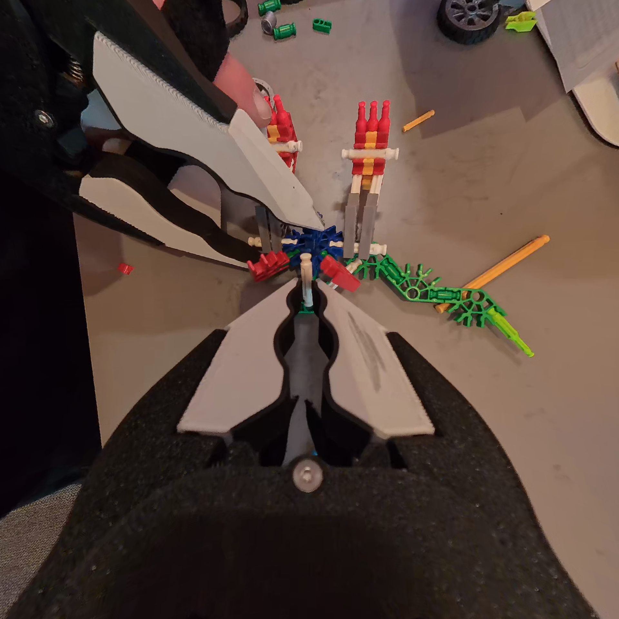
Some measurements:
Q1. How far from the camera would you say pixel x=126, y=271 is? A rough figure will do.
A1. Roughly 18cm

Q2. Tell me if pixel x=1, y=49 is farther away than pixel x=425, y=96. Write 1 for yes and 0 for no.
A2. 0

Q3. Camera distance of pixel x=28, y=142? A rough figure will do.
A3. Roughly 10cm

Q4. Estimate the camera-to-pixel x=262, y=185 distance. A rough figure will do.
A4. Roughly 11cm

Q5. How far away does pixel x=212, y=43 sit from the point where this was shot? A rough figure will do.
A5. Roughly 10cm

